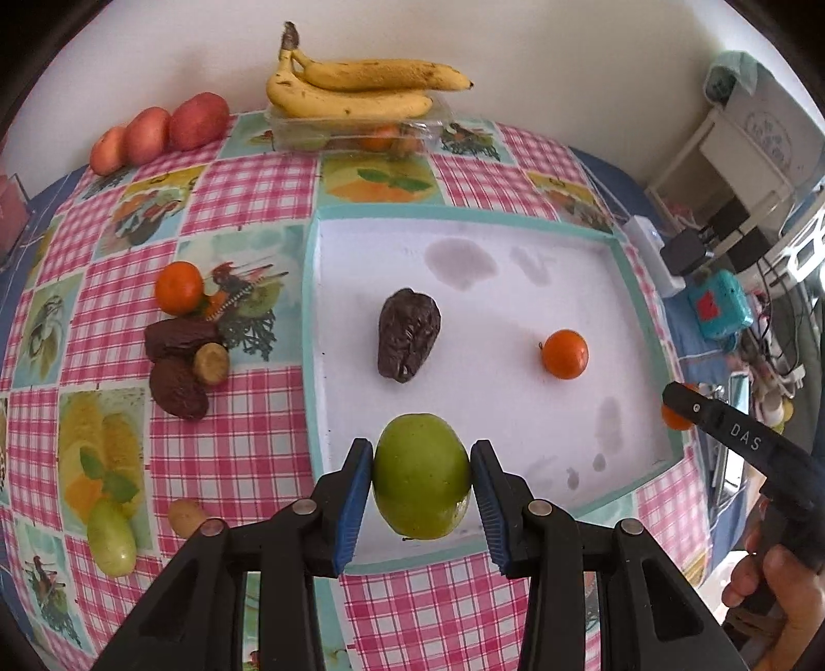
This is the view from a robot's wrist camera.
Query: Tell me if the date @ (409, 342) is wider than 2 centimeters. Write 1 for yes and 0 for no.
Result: 1
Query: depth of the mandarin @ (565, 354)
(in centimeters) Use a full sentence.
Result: The distance between the lens and the mandarin @ (565, 354) is 20.5 centimeters.
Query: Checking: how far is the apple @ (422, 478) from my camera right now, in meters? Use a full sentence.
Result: In this image, the depth of the apple @ (422, 478) is roughly 0.101 meters.
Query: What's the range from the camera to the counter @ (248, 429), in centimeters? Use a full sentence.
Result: The estimated depth of the counter @ (248, 429) from the camera is 17.6 centimeters.
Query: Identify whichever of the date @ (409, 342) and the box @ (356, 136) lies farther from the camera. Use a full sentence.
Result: Of the date @ (409, 342) and the box @ (356, 136), the one farther from the camera is the box.
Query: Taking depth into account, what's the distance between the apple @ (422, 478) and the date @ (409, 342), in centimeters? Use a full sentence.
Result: In the real scene, the apple @ (422, 478) and the date @ (409, 342) are separated by 9.9 centimeters, point to point.
